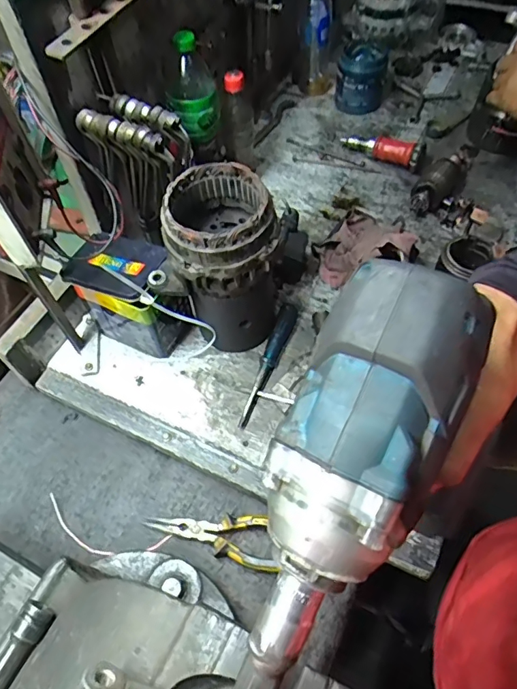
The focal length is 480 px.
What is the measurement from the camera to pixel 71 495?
0.631m

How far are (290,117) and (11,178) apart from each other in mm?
730

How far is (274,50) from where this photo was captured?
106.3cm

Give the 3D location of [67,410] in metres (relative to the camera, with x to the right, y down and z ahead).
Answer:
(-0.286, 0.098, 0.705)

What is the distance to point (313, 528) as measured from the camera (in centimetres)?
17.4

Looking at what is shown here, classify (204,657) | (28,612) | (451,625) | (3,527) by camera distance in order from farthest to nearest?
(3,527) > (451,625) > (28,612) > (204,657)

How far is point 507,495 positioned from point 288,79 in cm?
133.5

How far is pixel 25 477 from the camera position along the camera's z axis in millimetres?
654

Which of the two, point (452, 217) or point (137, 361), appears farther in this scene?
point (452, 217)

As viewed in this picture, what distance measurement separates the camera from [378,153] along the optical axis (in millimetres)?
915

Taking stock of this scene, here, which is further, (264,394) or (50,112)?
(264,394)

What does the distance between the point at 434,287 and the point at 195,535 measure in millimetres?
503

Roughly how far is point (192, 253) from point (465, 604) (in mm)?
492

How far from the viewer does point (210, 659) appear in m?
0.289

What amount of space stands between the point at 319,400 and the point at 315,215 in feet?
2.401

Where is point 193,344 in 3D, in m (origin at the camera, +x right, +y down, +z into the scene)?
(-0.098, 0.000, 0.718)

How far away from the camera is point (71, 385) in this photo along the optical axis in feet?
2.264

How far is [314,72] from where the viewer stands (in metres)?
1.048

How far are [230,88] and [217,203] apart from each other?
10.26 inches

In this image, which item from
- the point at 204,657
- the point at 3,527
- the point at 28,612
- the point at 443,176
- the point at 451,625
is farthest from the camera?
the point at 443,176

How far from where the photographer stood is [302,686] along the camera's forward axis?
0.281 m

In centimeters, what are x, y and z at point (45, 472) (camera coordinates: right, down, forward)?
(-29.6, 17.8, 65.4)

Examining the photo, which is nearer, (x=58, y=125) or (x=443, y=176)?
(x=58, y=125)
